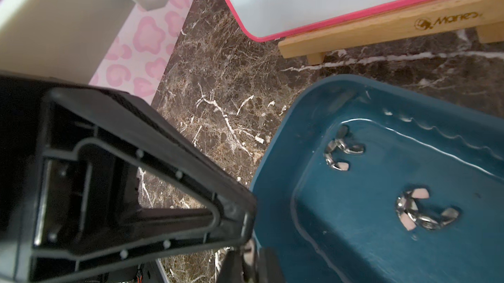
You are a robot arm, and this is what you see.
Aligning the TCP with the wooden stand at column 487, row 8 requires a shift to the right.
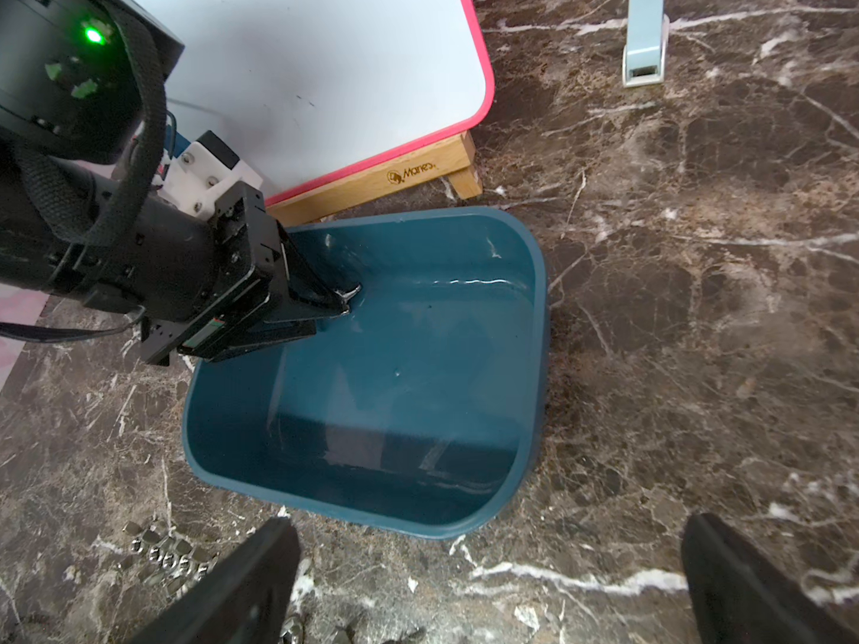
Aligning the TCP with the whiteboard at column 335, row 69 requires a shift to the left.
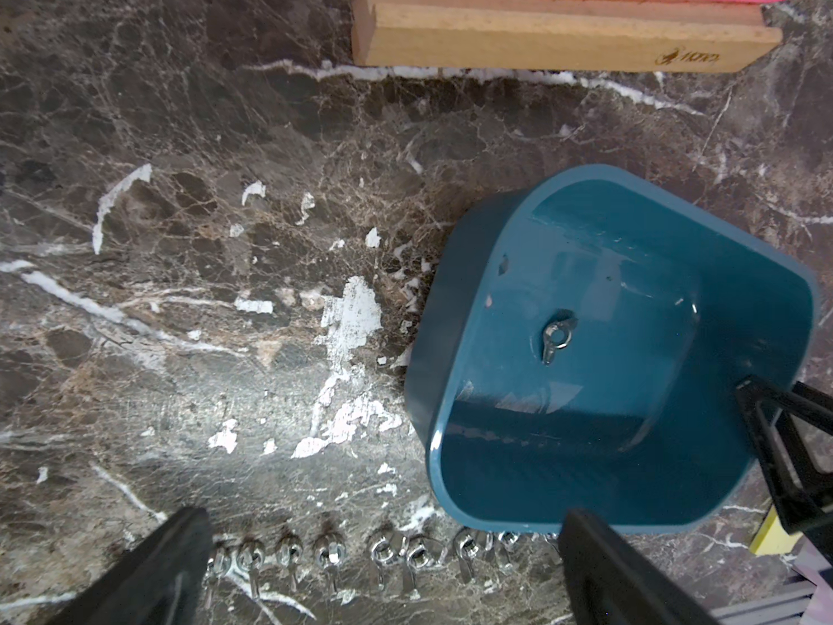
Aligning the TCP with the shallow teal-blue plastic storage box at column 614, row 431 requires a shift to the right.
